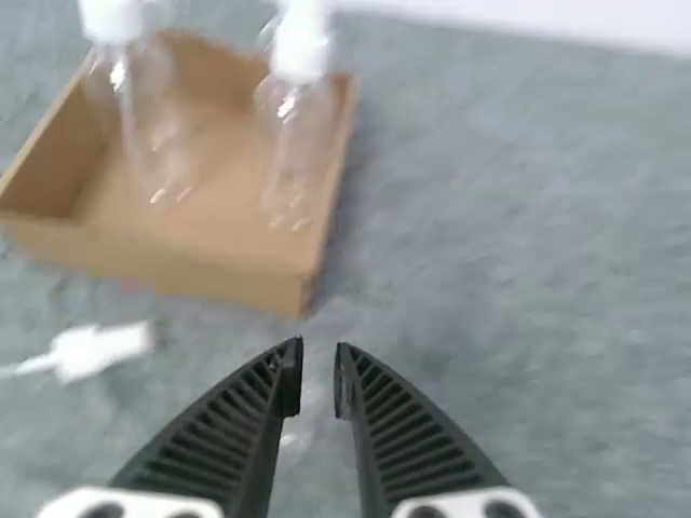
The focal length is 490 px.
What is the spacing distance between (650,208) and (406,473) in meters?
0.336

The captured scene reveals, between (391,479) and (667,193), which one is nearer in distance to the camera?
(391,479)

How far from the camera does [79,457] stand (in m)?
0.223

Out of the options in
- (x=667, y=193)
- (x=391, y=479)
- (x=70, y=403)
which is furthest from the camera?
(x=667, y=193)

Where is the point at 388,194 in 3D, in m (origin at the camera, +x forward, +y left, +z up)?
(0.323, -0.023, 0.043)

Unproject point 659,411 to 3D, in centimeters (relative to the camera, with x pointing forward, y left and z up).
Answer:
(26.4, -16.5, -8.2)

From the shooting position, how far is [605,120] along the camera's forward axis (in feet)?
1.297

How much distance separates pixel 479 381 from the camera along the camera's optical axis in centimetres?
26.0

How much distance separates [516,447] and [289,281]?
0.141 m

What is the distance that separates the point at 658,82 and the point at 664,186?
0.481 feet

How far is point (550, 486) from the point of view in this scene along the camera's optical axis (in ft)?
0.785

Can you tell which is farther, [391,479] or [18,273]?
[18,273]

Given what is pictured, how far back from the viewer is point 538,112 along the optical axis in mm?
385

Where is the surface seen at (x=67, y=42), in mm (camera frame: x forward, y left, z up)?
(383, 225, 171)

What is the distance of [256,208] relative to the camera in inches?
12.44

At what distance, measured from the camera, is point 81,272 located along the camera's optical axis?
273 millimetres

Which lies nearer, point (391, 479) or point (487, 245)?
point (391, 479)

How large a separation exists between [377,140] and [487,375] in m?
0.184

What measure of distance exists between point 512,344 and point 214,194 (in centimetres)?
20.5

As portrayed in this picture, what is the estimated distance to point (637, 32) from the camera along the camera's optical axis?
47.8cm

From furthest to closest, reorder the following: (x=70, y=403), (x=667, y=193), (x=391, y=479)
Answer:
1. (x=667, y=193)
2. (x=70, y=403)
3. (x=391, y=479)

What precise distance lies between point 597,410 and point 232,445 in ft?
0.765

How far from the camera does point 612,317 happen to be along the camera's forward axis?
28.9 centimetres
